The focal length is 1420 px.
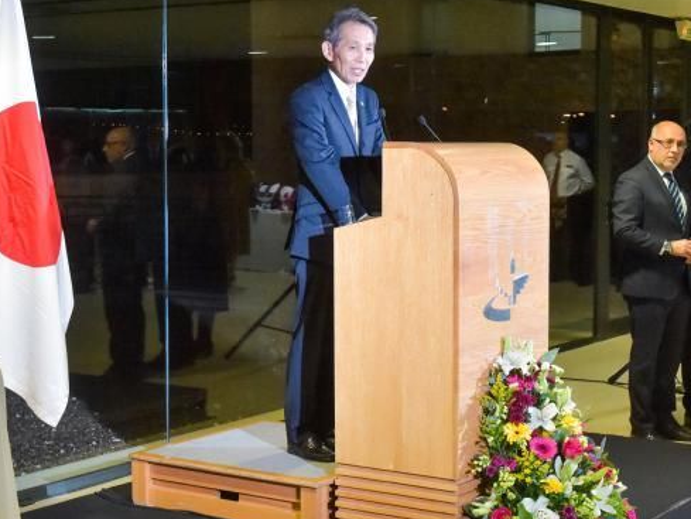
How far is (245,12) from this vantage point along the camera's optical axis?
7046 millimetres

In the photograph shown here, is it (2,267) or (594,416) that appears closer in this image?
(2,267)

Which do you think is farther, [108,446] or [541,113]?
[541,113]

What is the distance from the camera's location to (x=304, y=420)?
16.8 ft

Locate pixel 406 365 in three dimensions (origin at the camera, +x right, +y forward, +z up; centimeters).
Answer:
(19, 448, -33)

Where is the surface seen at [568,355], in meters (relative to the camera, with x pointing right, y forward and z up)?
(1.56, 9.97, -0.67)

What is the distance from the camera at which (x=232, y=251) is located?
7.13m

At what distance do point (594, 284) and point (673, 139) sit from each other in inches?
175

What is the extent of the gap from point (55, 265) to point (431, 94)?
15.2 feet

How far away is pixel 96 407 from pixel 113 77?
1.49 metres

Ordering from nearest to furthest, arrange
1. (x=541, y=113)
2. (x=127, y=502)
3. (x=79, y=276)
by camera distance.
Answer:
1. (x=127, y=502)
2. (x=79, y=276)
3. (x=541, y=113)

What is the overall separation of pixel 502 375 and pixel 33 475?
2.31 metres

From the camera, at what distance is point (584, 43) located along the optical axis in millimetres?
10469

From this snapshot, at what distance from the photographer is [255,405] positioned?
7.37 meters

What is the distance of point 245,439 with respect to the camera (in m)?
5.41

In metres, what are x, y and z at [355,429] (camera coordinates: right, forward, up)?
(0.03, 4.61, -0.55)

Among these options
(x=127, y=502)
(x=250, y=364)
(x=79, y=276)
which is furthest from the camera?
(x=250, y=364)

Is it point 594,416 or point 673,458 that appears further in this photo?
point 594,416

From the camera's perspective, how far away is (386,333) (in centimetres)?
452

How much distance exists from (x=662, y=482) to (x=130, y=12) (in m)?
3.06

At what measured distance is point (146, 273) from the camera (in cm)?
657

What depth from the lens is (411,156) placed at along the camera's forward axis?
14.6 feet

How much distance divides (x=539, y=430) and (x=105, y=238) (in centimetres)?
263
